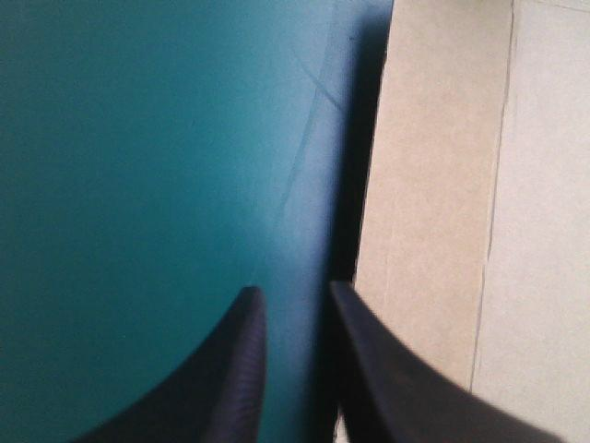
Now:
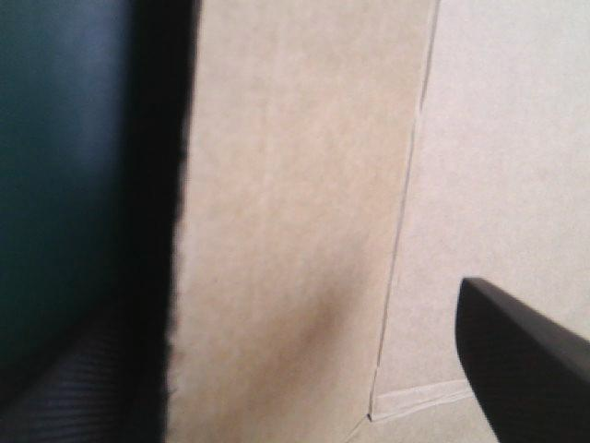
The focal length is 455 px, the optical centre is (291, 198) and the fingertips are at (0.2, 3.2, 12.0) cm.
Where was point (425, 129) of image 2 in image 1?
[492, 272]
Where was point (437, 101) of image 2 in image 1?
[499, 257]
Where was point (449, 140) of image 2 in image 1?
[511, 280]
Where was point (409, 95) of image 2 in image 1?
[477, 253]
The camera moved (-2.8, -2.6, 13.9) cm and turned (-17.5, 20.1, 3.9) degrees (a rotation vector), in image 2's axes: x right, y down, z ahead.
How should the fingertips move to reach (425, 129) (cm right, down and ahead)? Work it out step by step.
In image 1: (492, 272)
Lens distortion: small
Without the rotation = (492, 272) rotated by (17.5, -20.1, -3.9) degrees = (319, 123)
Shift in x = 319 - 425 = -106 px
Pixels from centre = 319 - 291 = 28 px
Depth = (focal length * move right - pixels from centre * move ahead) / shift = (455 * (-2.8) - 28 * 13.9) / (-106) = (-1274 - 389.2) / (-106) = -1663.2 / (-106) = 15.7 cm
Right of the camera = (x - centre x) * depth / focal length = (425 - 291) * 15.7 / 455 = 4.6 cm
Down from the camera = (y - centre y) * depth / focal length = (129 - 198) * 15.7 / 455 = -2.4 cm
From the fingertips = (right, down, depth) - fingertips = (4.6, -2.4, 15.7) - (0.2, 3.2, 12.0) = (4.4, -5.6, 3.7) cm
Between the fingers? no
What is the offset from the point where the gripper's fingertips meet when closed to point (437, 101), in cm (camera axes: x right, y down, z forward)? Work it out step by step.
In image 1: (499, 257)
Lens distortion: small
Without the rotation = (499, 257) rotated by (17.5, -20.1, -3.9) degrees = (325, 108)
Shift in x = 325 - 437 = -112 px
Pixels from centre = 325 - 291 = 34 px
Depth = (focal length * move right - pixels from centre * move ahead) / shift = (455 * (-2.8) - 34 * 13.9) / (-112) = (-1274 - 472.6) / (-112) = -1746.6 / (-112) = 15.6 cm
Right of the camera = (x - centre x) * depth / focal length = (437 - 291) * 15.6 / 455 = 5.0 cm
Down from the camera = (y - centre y) * depth / focal length = (101 - 198) * 15.6 / 455 = -3.3 cm
From the fingertips = (right, down, depth) - fingertips = (5.0, -3.3, 15.6) - (0.2, 3.2, 12.0) = (4.8, -6.5, 3.6) cm
Between the fingers? no
